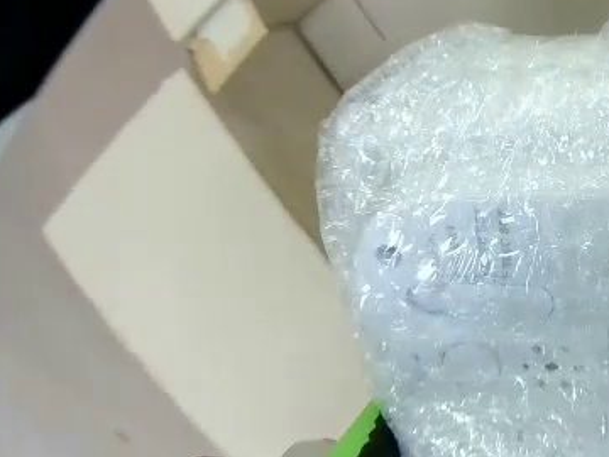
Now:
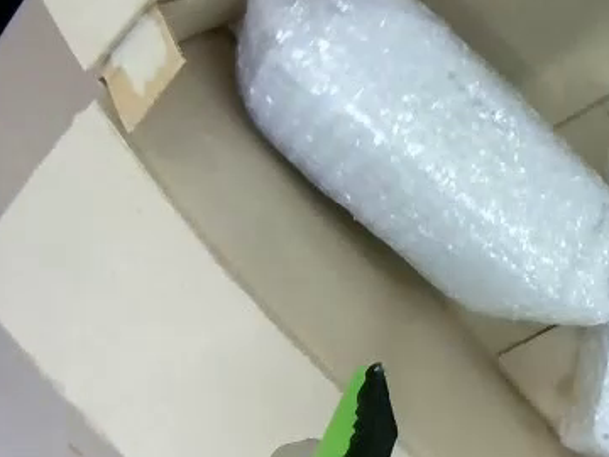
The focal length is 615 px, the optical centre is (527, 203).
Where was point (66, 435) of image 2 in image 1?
[118, 418]
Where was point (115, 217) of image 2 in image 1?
[195, 169]
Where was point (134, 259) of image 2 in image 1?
[209, 207]
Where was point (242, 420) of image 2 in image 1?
[296, 361]
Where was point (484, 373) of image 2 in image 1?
hidden
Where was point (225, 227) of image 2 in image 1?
[292, 181]
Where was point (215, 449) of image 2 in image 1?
[269, 391]
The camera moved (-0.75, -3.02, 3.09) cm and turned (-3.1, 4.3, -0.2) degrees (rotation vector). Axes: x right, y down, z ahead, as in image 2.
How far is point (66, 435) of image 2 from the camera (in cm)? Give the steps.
In image 1: (118, 418)
Lens distortion: too large to triangulate
Depth by eye ≈ 39.3 cm
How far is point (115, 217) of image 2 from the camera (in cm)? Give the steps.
In image 1: (195, 169)
Lens distortion: too large to triangulate
Depth by eye ≈ 17.6 cm
